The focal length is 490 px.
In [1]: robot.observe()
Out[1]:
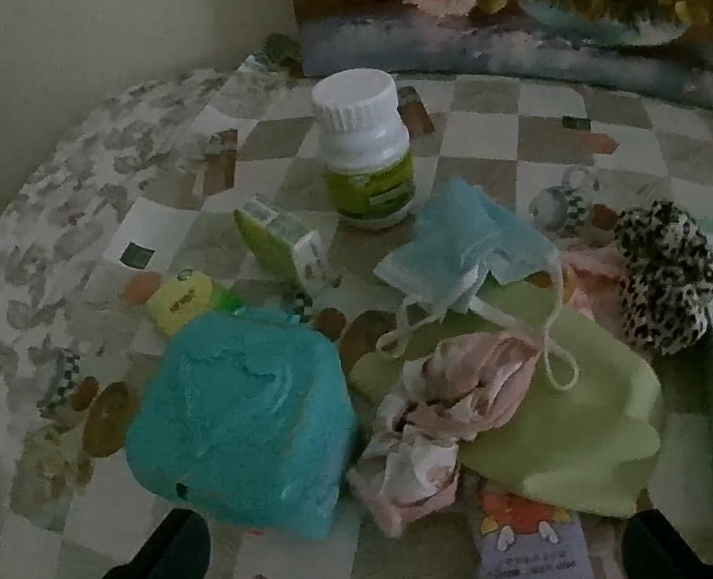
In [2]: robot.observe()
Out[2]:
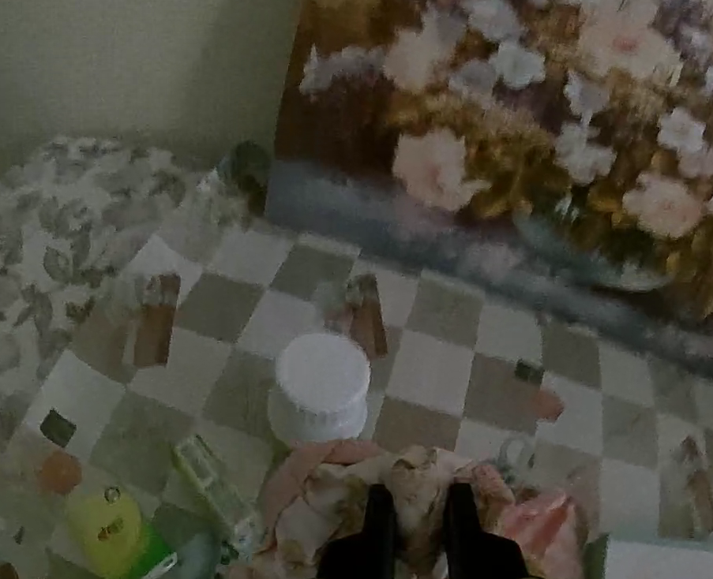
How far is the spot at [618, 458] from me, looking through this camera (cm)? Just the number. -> 34.0
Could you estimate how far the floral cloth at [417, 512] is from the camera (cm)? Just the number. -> 10.6
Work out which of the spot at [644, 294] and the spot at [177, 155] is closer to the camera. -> spot at [644, 294]
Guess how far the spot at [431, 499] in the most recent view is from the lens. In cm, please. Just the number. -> 10.7
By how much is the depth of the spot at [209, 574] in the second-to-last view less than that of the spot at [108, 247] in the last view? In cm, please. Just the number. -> 22.2
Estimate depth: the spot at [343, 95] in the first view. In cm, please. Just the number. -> 26.7
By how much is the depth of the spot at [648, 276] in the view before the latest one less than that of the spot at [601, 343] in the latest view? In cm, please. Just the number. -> 19.6
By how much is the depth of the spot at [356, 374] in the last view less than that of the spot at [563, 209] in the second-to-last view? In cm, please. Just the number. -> 6.7
